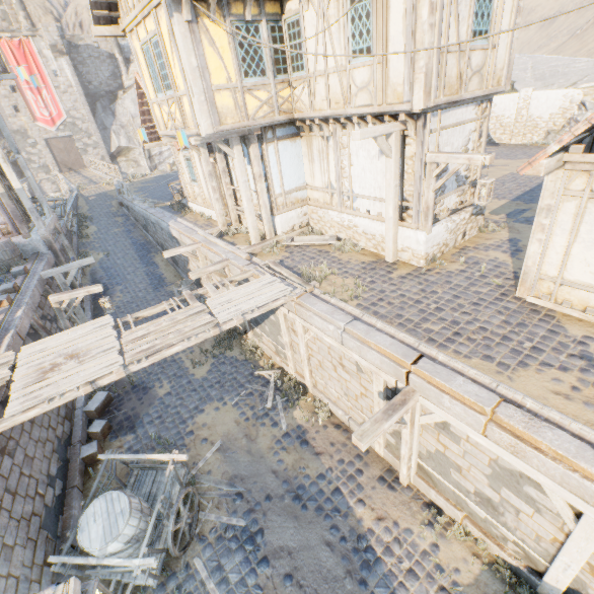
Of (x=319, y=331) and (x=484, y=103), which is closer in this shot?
(x=319, y=331)

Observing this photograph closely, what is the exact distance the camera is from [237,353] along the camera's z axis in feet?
40.0

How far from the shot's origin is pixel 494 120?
22.4 meters

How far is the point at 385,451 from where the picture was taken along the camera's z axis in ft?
25.6

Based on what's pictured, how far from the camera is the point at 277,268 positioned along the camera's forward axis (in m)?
9.88

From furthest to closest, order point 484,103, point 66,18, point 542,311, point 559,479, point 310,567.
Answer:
point 66,18
point 484,103
point 542,311
point 310,567
point 559,479

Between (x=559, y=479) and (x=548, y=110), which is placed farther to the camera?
(x=548, y=110)

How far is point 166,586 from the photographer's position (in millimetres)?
6516

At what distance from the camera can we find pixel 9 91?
118ft

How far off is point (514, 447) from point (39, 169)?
5225 centimetres

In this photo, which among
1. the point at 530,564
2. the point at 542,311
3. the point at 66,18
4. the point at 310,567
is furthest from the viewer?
the point at 66,18

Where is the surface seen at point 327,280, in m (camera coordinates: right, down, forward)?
(0.90, -0.48, 9.24)

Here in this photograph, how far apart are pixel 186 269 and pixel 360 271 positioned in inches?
421

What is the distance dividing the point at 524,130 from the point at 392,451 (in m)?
23.9

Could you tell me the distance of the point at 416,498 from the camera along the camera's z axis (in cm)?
717

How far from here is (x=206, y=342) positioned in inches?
513

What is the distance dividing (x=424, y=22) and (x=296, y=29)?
13.1ft

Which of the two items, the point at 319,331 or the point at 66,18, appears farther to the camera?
the point at 66,18

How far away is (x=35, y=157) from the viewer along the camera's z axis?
39.3 m

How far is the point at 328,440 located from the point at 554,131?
23.9 meters

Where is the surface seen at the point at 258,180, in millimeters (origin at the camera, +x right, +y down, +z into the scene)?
(-1256, -3891, 10839)

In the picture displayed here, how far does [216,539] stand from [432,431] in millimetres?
5124

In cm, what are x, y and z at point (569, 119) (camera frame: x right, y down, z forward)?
(1660, -1083, 1920)
